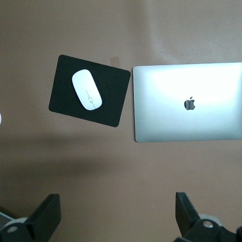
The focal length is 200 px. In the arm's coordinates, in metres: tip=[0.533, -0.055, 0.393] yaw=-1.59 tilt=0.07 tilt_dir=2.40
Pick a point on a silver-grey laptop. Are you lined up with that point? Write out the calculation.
Silver-grey laptop: at (189, 101)
Where the gripper would land: (133, 126)
Error right in the picture ≈ 0.154 m
Error up in the picture ≈ 0.065 m
Picture right, in the arm's axes = (cos(yaw), sin(yaw)) = (cos(-1.59), sin(-1.59)) = (-0.019, -1.000)
Picture up, in the arm's axes = (-sin(yaw), cos(yaw)) = (1.000, -0.019)
Move = error right × picture right + error up × picture up = 0.154 × (-0.019, -1.000) + 0.065 × (1.000, -0.019) = (0.062, -0.155) m
Target = tip + move = (0.533, -0.055) + (0.062, -0.155) = (0.595, -0.210) m
Length of the move = √(0.062² + (-0.155)²) = 0.167 m
Lined up (within 0.02 m)? 0.167 ≥ 0.02, so no
